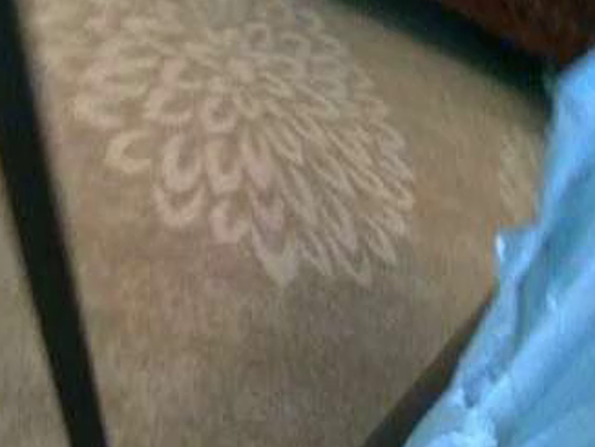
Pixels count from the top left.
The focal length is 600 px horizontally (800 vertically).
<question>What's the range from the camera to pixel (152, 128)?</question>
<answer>about 52.2 centimetres</answer>
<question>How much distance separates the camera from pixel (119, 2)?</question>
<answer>about 60.6 centimetres</answer>
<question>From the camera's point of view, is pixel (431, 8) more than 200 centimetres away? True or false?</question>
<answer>false</answer>
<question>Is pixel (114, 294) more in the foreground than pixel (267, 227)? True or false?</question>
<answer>true</answer>
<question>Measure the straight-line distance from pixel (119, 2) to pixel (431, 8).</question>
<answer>about 62.6 centimetres</answer>
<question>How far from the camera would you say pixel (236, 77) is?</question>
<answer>about 64.2 centimetres</answer>
